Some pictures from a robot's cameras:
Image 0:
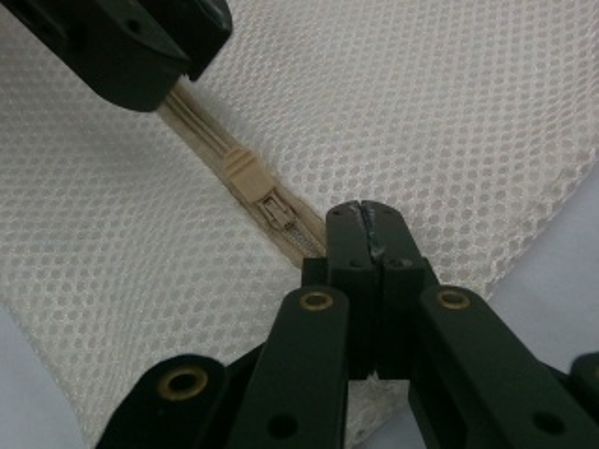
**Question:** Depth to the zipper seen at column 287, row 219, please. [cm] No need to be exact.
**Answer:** 10

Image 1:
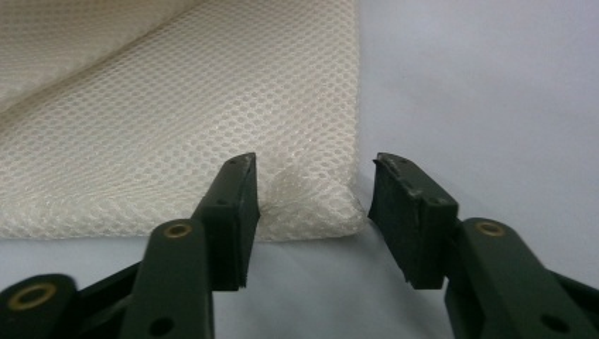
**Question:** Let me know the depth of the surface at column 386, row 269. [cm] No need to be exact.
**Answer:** 11

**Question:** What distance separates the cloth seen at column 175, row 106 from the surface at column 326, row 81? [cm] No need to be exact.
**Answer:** 8

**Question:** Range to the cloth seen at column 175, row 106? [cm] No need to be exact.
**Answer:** 16

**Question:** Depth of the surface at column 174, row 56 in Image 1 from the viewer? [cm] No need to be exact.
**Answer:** 18

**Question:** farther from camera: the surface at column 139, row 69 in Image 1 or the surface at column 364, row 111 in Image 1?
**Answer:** surface at column 139, row 69 in Image 1

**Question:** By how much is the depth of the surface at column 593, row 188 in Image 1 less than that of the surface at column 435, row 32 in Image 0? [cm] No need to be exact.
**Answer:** 3

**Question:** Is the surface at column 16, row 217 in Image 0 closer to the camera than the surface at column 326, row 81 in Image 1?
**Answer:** Yep.

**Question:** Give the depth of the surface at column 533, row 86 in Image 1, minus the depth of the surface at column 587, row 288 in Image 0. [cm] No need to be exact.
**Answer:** 4

